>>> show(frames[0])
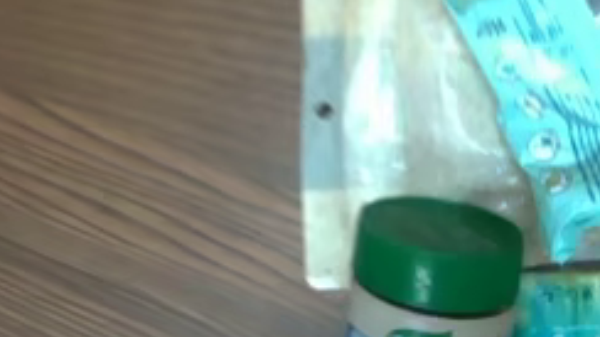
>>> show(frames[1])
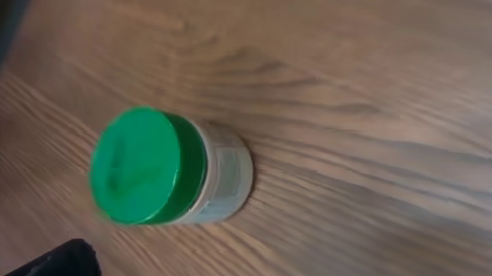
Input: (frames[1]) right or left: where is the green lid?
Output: left
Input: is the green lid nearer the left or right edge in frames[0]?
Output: right
